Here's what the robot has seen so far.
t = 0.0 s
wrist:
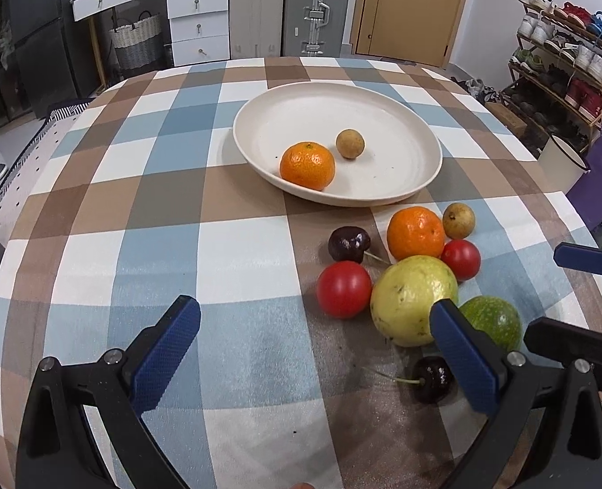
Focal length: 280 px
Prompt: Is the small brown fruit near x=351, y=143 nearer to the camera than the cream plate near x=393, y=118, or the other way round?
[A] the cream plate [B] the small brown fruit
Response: [B] the small brown fruit

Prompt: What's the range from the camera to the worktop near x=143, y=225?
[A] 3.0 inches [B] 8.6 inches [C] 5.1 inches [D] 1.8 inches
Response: [B] 8.6 inches

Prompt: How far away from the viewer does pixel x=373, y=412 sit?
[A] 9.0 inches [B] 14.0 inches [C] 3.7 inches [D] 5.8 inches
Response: [D] 5.8 inches

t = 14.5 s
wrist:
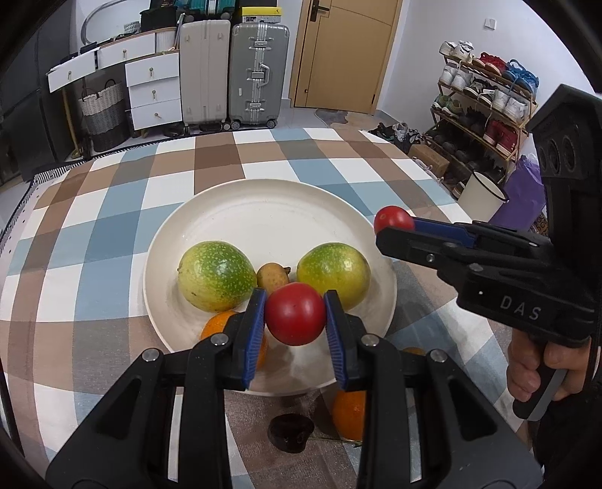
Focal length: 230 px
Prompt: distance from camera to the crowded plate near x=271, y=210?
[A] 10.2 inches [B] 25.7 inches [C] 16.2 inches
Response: [A] 10.2 inches

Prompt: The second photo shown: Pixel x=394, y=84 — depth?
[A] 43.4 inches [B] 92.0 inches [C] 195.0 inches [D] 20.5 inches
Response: [B] 92.0 inches

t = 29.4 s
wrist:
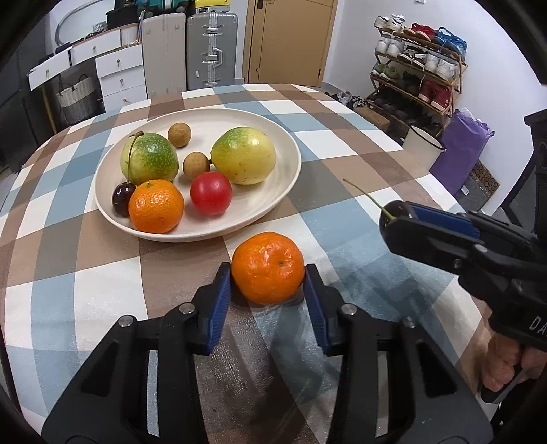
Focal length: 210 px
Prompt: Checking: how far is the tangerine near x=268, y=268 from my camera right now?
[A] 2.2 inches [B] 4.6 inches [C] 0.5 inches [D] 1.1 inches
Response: [B] 4.6 inches

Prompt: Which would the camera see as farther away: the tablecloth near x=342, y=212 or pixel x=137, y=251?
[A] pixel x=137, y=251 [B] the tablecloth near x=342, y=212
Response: [B] the tablecloth near x=342, y=212

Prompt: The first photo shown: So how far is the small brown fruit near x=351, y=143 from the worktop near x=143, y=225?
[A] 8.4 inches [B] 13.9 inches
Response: [A] 8.4 inches

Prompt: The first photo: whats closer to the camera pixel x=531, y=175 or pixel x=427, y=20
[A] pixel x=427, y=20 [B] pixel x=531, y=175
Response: [B] pixel x=531, y=175

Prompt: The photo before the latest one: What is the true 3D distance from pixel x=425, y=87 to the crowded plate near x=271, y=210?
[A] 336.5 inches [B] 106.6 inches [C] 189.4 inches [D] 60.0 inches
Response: [B] 106.6 inches

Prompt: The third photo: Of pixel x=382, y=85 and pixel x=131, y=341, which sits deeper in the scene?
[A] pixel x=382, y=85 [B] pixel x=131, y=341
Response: [A] pixel x=382, y=85

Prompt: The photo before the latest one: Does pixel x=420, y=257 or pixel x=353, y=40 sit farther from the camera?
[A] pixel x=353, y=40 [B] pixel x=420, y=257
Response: [A] pixel x=353, y=40

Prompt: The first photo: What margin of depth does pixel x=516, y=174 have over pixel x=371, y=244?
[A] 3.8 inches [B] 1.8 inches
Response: [A] 3.8 inches

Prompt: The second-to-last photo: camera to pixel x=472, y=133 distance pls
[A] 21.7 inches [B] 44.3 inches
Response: [B] 44.3 inches

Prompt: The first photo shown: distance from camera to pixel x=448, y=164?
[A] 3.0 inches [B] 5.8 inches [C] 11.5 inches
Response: [C] 11.5 inches

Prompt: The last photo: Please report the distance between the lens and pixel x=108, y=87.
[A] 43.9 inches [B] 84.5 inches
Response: [A] 43.9 inches

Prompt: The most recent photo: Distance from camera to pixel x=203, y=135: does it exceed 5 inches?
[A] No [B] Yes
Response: [B] Yes

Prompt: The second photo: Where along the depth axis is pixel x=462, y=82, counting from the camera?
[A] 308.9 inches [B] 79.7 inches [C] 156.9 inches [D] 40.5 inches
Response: [D] 40.5 inches

